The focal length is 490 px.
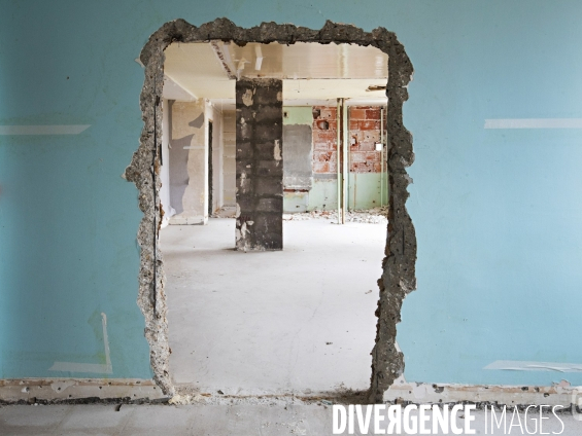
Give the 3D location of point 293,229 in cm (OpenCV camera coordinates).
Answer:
(4, 24, 982)

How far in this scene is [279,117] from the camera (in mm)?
7469

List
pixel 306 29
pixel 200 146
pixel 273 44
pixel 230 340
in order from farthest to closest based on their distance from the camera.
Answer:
pixel 200 146
pixel 273 44
pixel 230 340
pixel 306 29

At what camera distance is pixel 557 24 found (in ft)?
8.13

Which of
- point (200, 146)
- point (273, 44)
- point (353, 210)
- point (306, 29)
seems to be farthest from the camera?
point (353, 210)

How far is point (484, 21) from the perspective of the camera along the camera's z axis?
2481mm

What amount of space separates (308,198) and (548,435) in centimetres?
1101

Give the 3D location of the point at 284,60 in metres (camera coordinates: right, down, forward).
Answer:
(-0.08, -2.02, 6.23)

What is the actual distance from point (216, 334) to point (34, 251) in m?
1.58

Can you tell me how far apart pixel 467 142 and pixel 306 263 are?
13.8ft

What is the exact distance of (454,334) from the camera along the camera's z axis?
8.41ft

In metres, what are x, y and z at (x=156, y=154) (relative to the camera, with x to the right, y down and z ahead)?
(-0.72, -0.34, 2.59)

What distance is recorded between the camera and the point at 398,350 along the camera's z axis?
2579mm

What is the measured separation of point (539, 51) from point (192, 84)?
6819 mm

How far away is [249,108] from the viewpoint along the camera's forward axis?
7.46 m

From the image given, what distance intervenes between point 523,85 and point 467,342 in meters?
1.37

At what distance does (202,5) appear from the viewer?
8.09 feet

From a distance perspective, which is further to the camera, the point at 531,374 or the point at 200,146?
the point at 200,146

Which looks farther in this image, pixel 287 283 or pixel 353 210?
pixel 353 210

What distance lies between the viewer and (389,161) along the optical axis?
102 inches

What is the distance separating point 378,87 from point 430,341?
7.14m

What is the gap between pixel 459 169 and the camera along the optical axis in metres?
2.53

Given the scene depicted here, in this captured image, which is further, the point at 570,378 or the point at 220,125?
the point at 220,125
